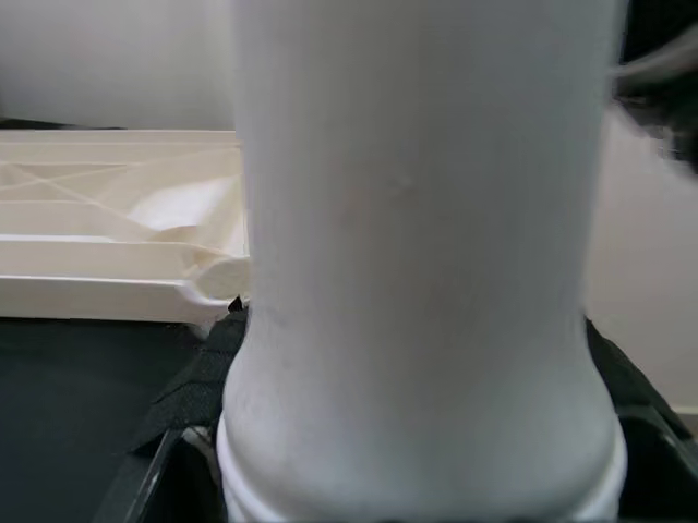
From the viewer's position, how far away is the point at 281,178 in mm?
60

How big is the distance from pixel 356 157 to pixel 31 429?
262mm

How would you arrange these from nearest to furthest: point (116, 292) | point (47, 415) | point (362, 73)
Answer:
1. point (362, 73)
2. point (47, 415)
3. point (116, 292)

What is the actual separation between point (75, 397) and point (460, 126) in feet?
0.893

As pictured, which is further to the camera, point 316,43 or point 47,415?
point 47,415

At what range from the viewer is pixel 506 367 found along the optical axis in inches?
2.36

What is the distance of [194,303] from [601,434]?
0.261 metres

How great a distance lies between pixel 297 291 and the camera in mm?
62

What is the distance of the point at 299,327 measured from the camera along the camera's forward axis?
0.062 meters

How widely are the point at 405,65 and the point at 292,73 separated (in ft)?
0.048

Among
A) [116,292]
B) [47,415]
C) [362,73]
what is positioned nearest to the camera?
[362,73]

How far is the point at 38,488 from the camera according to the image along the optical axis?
20.2 cm

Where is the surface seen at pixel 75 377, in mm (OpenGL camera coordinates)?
(-162, -67, -258)

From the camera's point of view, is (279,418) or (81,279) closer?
(279,418)

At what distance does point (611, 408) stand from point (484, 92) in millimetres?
49

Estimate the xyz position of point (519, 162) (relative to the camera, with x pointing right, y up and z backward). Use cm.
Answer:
(2.0, 1.2, -5.4)

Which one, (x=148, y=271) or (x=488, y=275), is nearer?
(x=488, y=275)

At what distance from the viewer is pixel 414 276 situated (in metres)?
0.056

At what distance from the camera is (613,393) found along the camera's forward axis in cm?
6.7

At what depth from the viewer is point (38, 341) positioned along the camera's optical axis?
0.286 meters

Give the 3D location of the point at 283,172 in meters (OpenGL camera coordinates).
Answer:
(-0.009, 0.012, -0.060)

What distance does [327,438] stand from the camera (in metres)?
0.058
